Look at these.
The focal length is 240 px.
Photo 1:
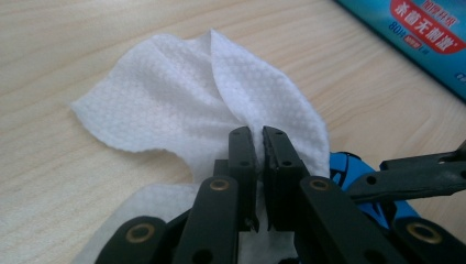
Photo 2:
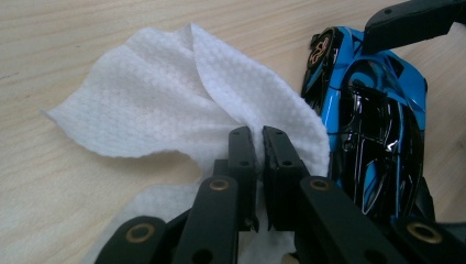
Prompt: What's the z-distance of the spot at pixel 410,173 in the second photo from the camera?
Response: Approximately 101 mm.

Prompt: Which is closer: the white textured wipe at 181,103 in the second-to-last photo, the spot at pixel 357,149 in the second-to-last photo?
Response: The white textured wipe at 181,103 in the second-to-last photo.

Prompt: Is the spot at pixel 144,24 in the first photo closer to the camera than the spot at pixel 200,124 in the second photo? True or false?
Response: False.

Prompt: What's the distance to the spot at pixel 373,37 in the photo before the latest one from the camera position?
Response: Approximately 193 mm.

